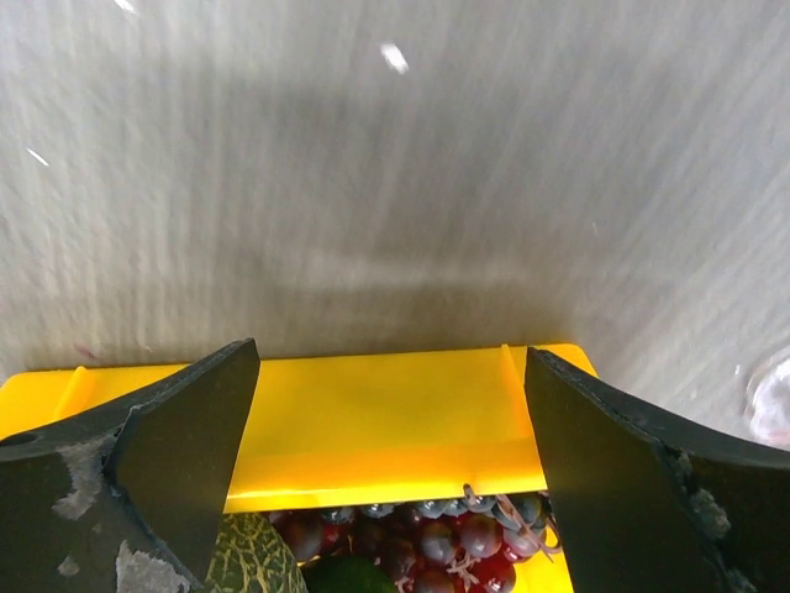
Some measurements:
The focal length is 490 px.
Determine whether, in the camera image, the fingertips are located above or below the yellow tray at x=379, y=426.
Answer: Above.
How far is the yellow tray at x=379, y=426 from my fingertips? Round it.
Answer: 3 centimeters.
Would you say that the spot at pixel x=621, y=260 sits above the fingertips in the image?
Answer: Yes.
